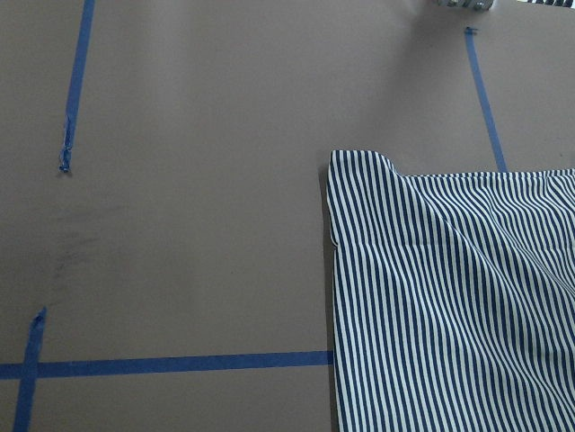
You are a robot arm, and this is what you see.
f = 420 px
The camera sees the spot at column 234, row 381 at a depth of 11.8 inches.
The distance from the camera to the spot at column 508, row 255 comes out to 14.4 inches.
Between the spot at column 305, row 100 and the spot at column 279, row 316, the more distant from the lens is the spot at column 305, row 100.
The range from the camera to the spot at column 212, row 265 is 12.9 inches.
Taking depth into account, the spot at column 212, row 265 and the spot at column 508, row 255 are 10.0 inches apart.
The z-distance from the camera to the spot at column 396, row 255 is 13.9 inches.
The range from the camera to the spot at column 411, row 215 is 14.4 inches.
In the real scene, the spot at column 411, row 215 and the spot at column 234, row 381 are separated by 7.8 inches, point to point.
